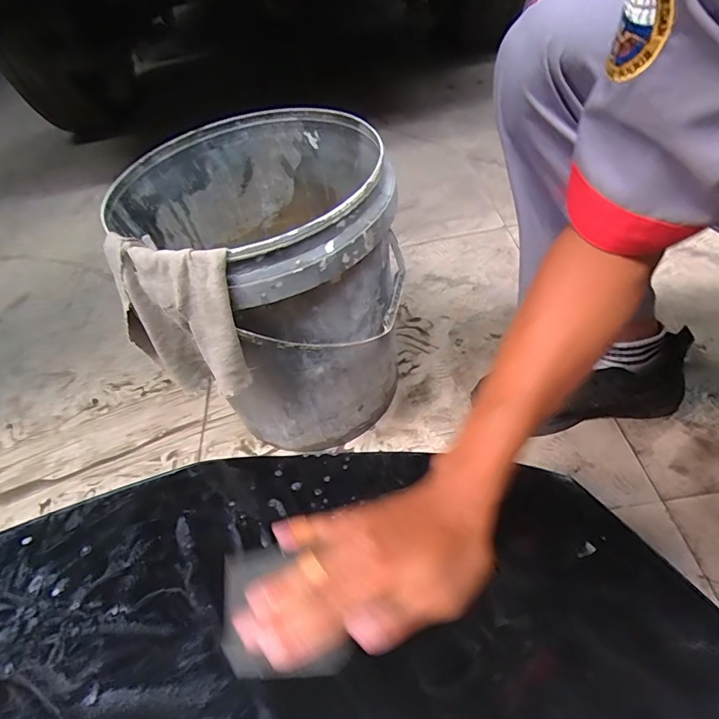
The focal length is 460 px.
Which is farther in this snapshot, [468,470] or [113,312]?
[113,312]

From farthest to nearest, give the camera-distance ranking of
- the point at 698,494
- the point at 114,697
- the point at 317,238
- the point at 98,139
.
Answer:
the point at 98,139
the point at 698,494
the point at 317,238
the point at 114,697

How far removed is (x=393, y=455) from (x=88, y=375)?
2.238 feet

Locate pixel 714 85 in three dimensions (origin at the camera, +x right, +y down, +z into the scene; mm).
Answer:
(175, -135, 226)

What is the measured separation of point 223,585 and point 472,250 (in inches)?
31.57

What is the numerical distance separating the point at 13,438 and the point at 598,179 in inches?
36.50

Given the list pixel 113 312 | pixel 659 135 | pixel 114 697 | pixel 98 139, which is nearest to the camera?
pixel 659 135

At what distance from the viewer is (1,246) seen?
120.1 centimetres

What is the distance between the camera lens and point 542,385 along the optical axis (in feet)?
1.059

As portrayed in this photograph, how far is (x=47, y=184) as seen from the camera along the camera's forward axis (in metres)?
1.584

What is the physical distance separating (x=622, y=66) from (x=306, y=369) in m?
0.386

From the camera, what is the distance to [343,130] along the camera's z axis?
0.571 meters

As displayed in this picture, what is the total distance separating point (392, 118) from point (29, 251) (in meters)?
1.083

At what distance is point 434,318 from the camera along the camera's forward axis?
2.695ft

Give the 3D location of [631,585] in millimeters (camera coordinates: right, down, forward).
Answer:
(186, 154, 313)

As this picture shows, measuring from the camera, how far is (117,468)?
0.709 meters

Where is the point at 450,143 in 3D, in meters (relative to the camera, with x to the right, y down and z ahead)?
(0.246, -0.582, 1.239)

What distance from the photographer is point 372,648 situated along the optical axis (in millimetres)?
276

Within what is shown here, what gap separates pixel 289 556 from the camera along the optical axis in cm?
32.5

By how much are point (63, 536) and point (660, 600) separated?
45.2 centimetres

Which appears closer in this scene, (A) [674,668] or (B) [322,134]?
(A) [674,668]

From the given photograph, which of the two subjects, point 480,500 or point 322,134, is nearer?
point 480,500

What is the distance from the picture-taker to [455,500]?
0.312 m
